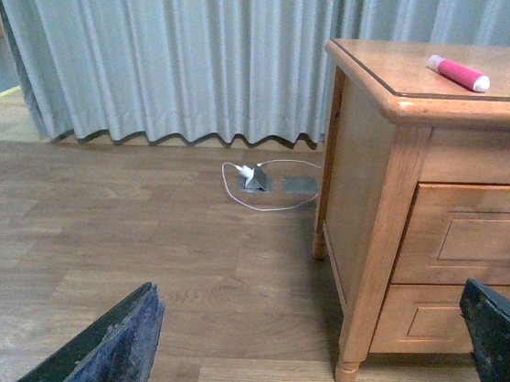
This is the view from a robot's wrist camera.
The lateral shift required before the jaws line up with the drawer at x=463, y=228 is 22 cm to the right.
Aligning the claw with the marker in the tool frame takes 19 cm to the right and 1 cm up.
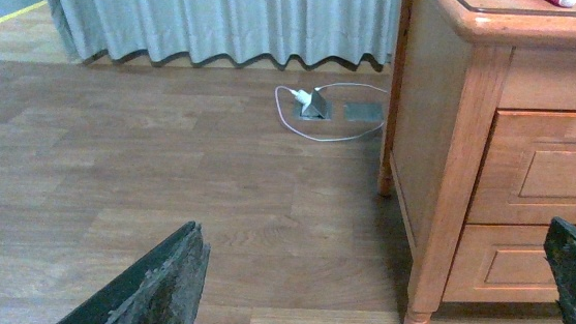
The lateral shift required before the jaws line up with the drawer at x=575, y=168 is 26 cm to the right.
